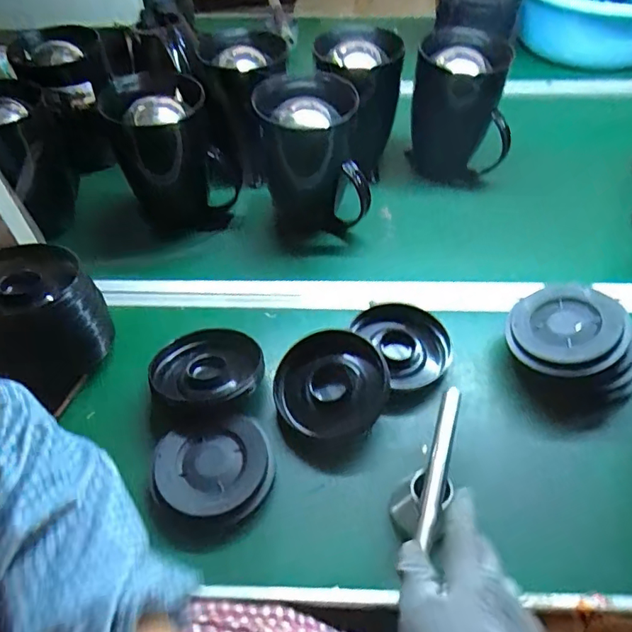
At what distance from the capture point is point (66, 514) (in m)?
0.29

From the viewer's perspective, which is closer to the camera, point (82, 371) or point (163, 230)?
point (82, 371)

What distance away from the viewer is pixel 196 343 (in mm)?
604

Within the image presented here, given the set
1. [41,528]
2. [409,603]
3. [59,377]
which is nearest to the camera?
[41,528]

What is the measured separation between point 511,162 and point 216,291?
0.50 meters

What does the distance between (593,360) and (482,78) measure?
42.9 centimetres

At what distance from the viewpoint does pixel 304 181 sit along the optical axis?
69.6 centimetres

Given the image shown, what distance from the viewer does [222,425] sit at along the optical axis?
53.8 cm

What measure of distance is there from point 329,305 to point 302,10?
1.09 metres

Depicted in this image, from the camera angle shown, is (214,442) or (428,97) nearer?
(214,442)

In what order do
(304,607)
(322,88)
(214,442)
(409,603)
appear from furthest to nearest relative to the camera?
(322,88)
(214,442)
(304,607)
(409,603)

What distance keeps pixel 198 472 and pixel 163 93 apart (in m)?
0.47

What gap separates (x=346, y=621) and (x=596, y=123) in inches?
29.23

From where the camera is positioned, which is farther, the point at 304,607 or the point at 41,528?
the point at 304,607

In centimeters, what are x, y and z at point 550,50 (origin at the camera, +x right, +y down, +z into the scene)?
(49.6, -56.2, 108.5)

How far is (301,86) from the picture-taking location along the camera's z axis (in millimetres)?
673

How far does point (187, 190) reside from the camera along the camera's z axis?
0.80 metres

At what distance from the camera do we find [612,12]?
3.356 feet

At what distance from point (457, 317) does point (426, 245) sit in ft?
0.54

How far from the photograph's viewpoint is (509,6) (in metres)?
1.01

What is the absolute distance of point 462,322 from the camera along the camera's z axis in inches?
25.30

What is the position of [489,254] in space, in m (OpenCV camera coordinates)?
(0.275, -0.097, 0.814)

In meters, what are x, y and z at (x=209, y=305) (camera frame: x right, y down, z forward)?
(-0.139, -0.014, 0.667)
